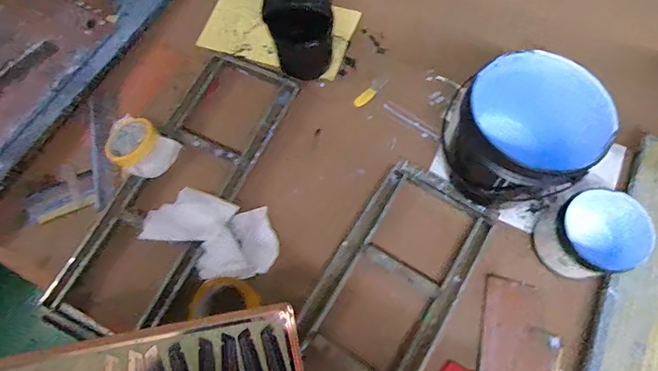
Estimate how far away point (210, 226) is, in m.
0.652
